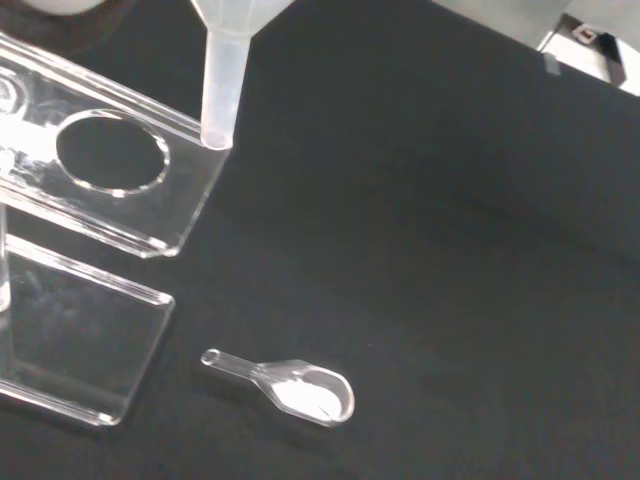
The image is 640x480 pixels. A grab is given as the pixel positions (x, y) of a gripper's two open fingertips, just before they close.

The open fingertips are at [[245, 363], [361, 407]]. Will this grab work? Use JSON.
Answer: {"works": true}

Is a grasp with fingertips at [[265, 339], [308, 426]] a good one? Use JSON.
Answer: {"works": false, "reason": "slips"}

